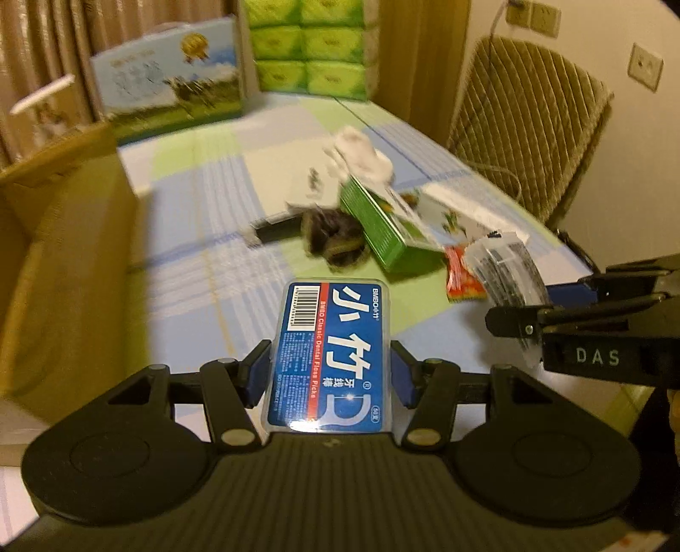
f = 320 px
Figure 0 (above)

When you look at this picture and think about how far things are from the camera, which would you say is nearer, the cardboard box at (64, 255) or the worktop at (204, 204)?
The cardboard box.

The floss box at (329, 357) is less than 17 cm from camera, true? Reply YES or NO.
YES.

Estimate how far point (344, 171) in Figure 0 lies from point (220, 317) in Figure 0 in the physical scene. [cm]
22.3 cm.

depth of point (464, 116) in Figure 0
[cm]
81.6 cm.

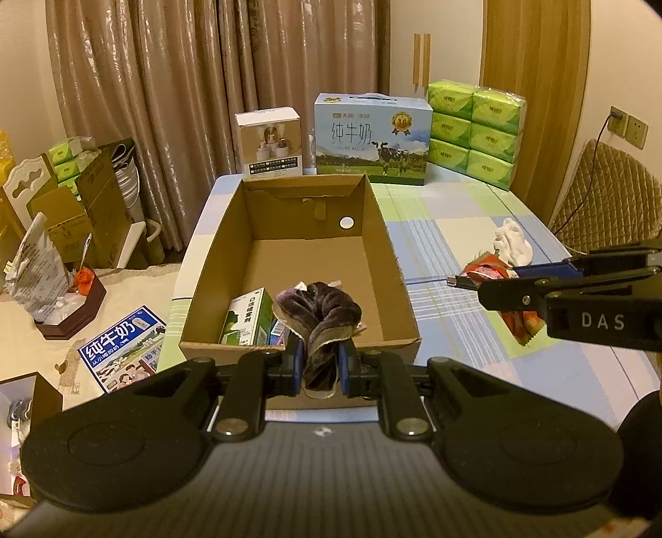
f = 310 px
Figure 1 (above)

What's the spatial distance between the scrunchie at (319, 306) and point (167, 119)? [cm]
162.4 cm.

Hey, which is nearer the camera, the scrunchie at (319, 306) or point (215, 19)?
The scrunchie at (319, 306).

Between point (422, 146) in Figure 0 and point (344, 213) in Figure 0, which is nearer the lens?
Point (344, 213) in Figure 0.

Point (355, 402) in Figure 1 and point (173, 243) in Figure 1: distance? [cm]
173.5 cm.

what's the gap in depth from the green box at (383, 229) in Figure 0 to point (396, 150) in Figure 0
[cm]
18.3 cm.

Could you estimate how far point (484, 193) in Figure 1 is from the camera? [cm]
71.6 cm.

